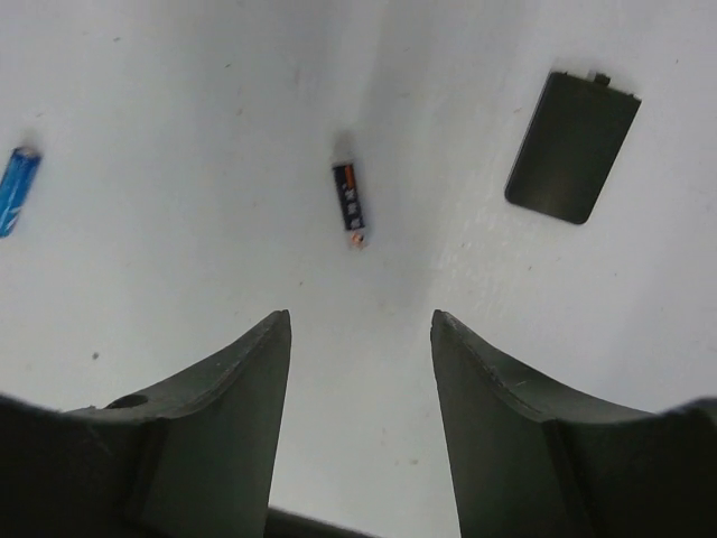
Is the gripper going to be short of the battery at column 344, row 173 even after moving 6 inches in the direction it points? No
